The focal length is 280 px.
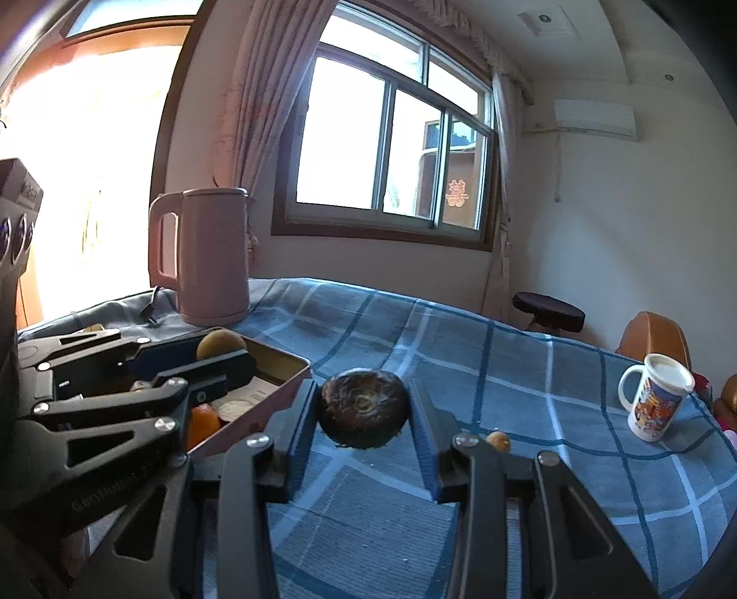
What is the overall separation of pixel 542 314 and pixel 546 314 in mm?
30

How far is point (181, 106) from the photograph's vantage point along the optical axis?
2.360 ft

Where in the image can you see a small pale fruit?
(499, 441)

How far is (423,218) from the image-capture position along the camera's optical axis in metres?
1.817

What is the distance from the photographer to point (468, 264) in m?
2.099

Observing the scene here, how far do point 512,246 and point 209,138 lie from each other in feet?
8.294

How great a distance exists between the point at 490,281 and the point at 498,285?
0.271 ft

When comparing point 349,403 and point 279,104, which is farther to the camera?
point 279,104

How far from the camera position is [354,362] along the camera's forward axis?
369 millimetres

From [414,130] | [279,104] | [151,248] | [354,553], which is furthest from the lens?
[414,130]

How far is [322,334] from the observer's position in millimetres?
426

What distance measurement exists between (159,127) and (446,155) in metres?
1.727

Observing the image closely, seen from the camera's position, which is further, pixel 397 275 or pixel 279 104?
pixel 397 275

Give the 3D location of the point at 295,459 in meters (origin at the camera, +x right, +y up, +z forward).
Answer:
(-0.019, -0.043, 0.075)

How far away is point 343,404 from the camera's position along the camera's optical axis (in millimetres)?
105

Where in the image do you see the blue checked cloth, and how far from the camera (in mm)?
(507, 378), 341 mm

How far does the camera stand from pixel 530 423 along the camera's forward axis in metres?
0.261

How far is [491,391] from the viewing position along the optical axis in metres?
0.321

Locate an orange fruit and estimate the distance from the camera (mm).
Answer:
(203, 424), 175 mm

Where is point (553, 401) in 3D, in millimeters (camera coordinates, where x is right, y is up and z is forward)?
(259, -115, 298)
